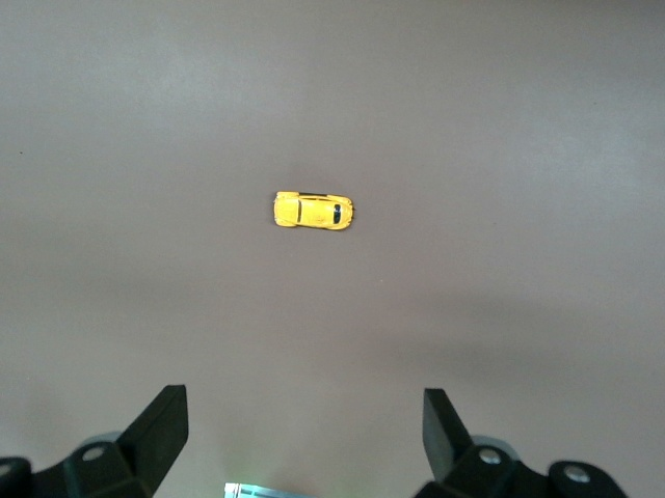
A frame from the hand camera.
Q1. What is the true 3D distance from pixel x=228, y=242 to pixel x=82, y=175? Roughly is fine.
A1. Approximately 0.22 m.

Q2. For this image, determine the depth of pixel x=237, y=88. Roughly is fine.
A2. About 0.53 m from the camera.

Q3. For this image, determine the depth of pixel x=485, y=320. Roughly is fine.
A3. It's 0.58 m away.

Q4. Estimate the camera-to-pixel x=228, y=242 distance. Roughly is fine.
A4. Approximately 0.58 m.

